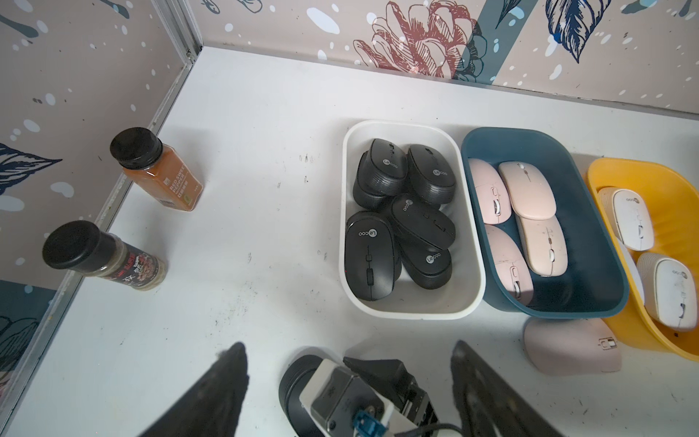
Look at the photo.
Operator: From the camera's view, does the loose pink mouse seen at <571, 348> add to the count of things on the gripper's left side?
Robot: no
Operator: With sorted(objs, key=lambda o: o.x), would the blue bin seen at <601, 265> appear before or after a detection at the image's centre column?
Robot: after
